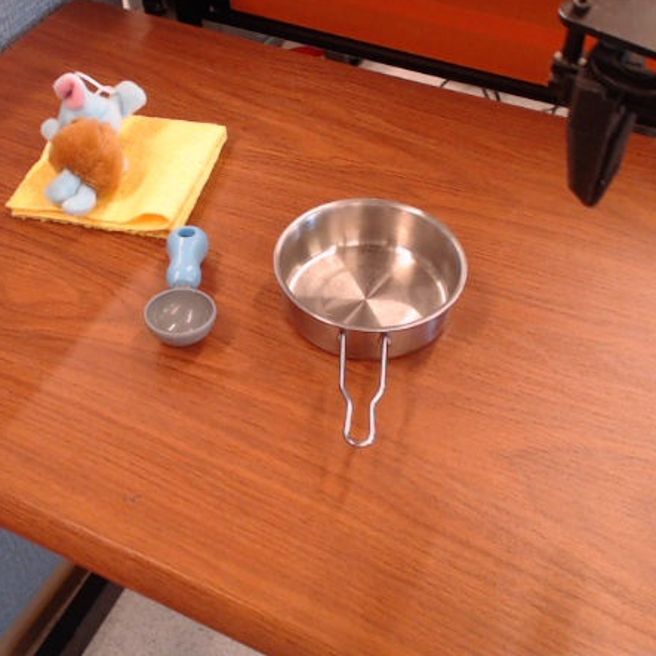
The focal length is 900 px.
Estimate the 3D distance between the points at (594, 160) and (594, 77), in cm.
3.1
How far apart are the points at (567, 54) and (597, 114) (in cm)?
2.2
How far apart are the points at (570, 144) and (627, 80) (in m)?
0.027
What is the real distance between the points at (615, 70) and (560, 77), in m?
0.019
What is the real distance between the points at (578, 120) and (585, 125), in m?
0.003
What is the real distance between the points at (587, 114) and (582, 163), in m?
0.021
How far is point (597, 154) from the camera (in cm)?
29.7
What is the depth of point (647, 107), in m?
0.284
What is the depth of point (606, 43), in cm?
28.4
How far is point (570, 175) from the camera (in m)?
0.312
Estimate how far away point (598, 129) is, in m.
0.289
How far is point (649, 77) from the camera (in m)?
0.284
